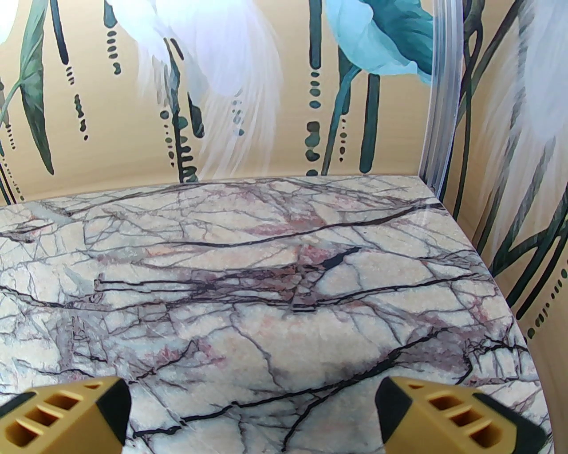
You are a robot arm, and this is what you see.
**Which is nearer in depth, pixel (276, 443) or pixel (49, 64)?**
Pixel (276, 443)

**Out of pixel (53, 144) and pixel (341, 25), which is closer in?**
Pixel (341, 25)

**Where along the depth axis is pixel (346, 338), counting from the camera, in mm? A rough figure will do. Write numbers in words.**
Two hundred fourteen millimetres

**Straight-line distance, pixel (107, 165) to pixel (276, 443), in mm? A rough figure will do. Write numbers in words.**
Four hundred sixty-two millimetres

